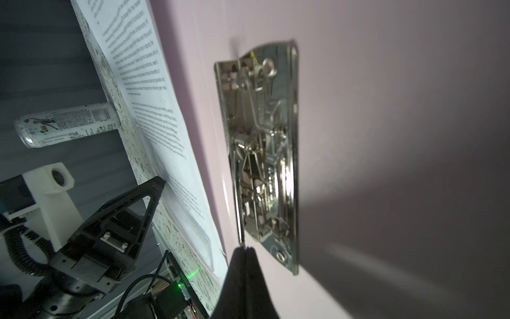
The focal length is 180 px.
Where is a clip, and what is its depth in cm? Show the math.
Position in the image: (262, 154)
Edge pixels: (256, 47), (257, 241)
Size in pixels = sqrt((257 - 256)^2 + (241 - 47)^2) = 194 px
Physical size: about 9.0 cm
Distance = focal length * physical size / size in pixels = 180 * 9.0 / 194 = 8.4 cm
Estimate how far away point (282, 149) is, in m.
0.070
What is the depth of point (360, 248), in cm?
6.2
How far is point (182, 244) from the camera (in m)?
0.318
